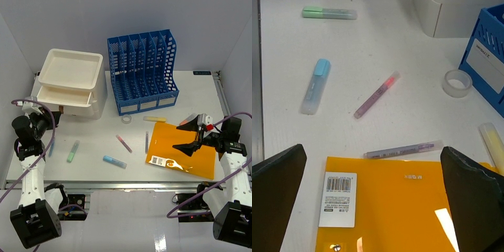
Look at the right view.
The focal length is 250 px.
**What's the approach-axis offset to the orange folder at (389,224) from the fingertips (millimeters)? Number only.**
19

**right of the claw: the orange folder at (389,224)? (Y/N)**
Y.

